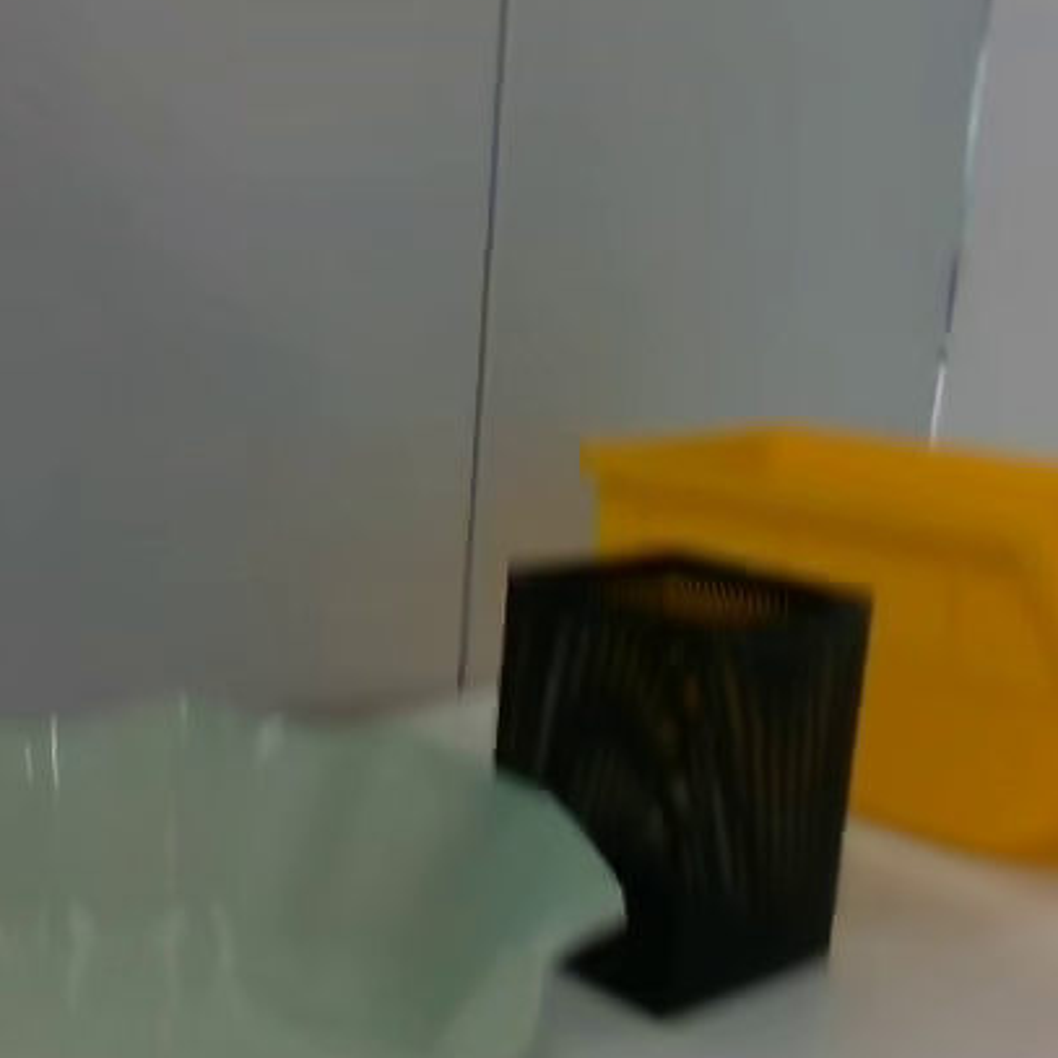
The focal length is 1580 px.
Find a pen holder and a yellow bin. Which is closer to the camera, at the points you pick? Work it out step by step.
Pen holder: pixel (682, 690), depth ~ 38.6 cm
Yellow bin: pixel (1056, 643), depth ~ 48.2 cm
Depths: 38.6 < 48.2
Answer: pen holder
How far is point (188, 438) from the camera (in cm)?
54.7
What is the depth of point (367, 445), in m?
0.61
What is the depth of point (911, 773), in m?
0.53
